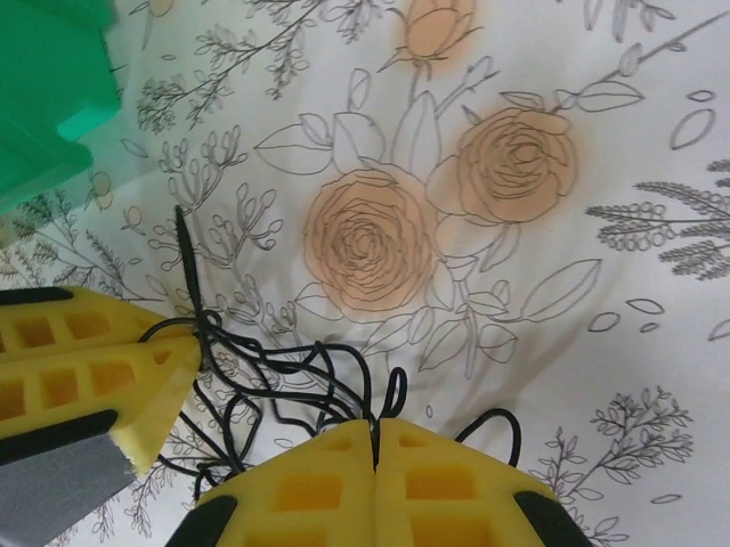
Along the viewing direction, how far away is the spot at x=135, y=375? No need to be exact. 12 cm, roughly.
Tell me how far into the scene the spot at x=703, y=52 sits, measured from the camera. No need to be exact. Depth: 8 cm.
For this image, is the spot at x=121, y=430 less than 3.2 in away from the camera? No.
